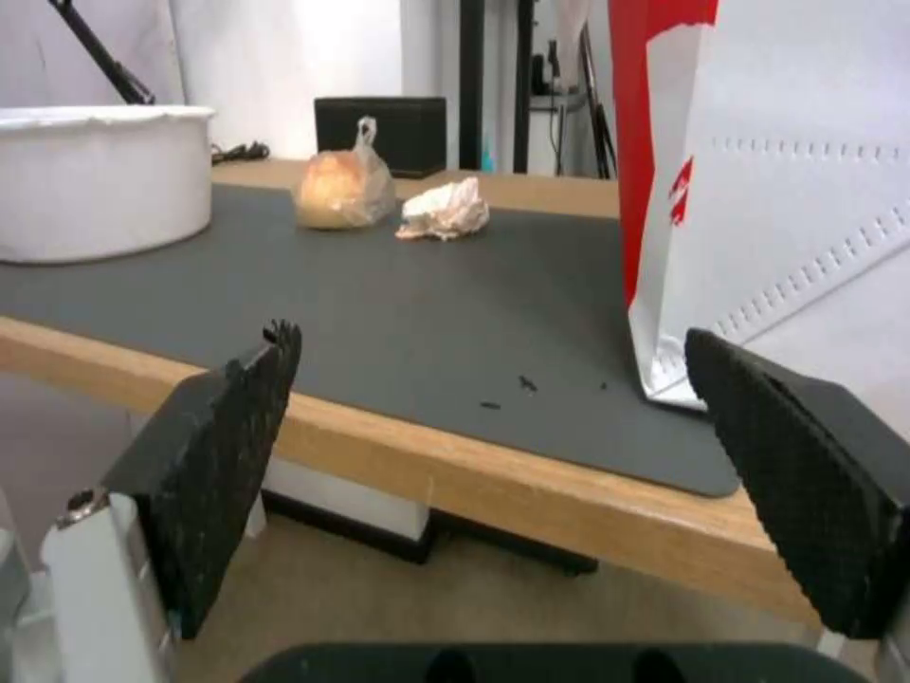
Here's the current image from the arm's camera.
The distance of the white-and-red takeout bag from the white round bowl is about four hundred eighty-four millimetres.
Tip to tip, the crumpled white tissue measures about ninety-two millimetres.
In this photo, of the bagged round bun and the white-and-red takeout bag, the more distant one is the bagged round bun.
